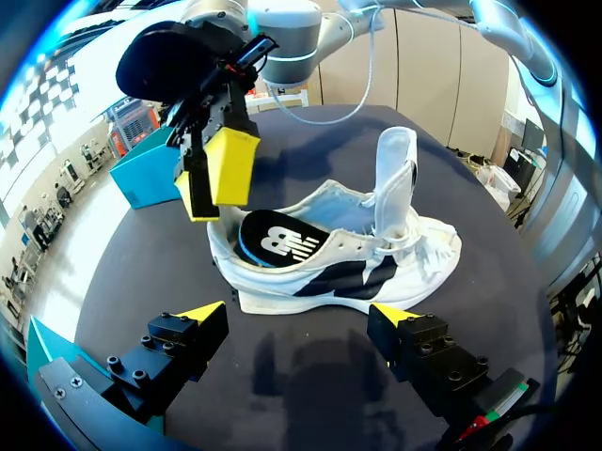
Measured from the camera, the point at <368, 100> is 1686 mm away.
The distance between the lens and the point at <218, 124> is 89 mm.
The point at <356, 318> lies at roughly 200 mm from the camera.
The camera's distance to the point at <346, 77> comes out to 1545 mm.
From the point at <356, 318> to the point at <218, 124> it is 218 mm.
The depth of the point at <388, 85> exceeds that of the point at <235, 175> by 1395 mm.
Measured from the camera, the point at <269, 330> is 202 mm away.
